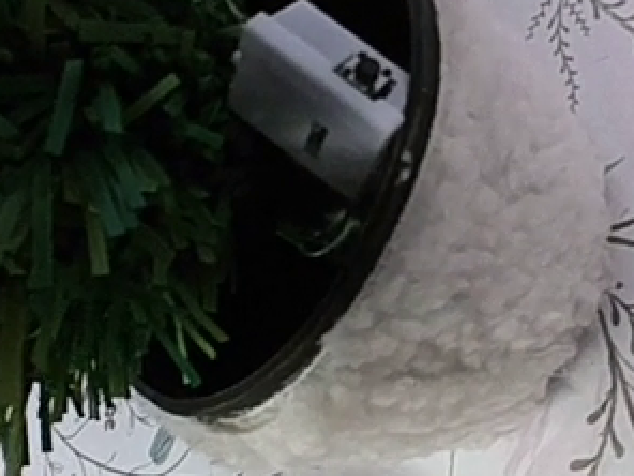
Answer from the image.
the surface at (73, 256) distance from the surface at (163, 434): 17.4 cm
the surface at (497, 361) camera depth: 13.0 cm
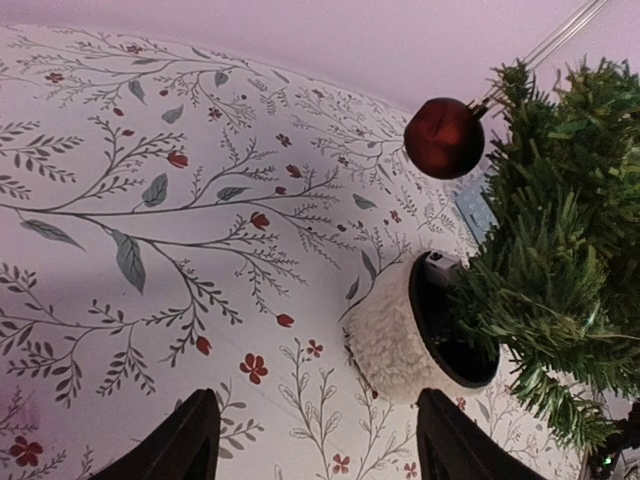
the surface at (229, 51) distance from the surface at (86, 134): 24.5 cm
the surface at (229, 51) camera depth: 36.8 cm
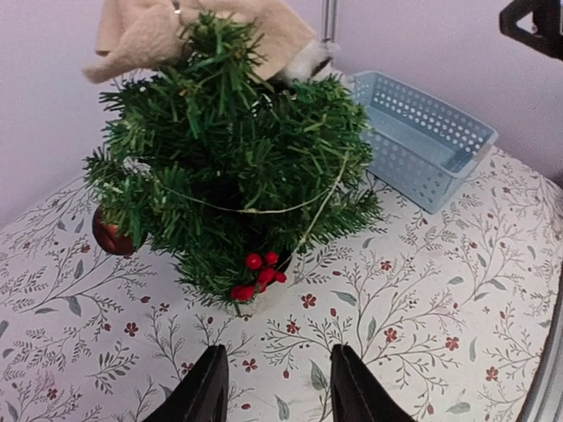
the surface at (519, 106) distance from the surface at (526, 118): 3.0 cm
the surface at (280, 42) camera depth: 13.3 cm
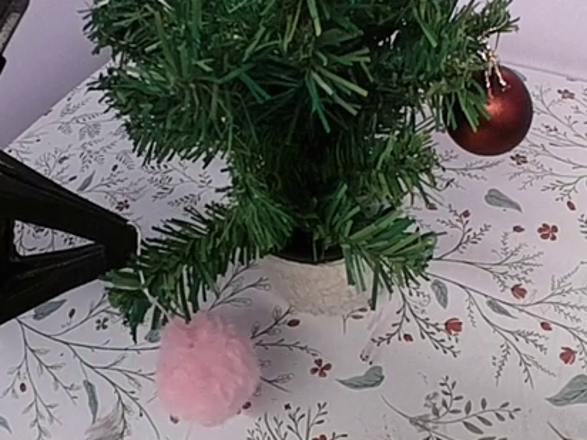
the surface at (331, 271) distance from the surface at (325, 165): 8.9 cm
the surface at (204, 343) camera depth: 23.8 cm
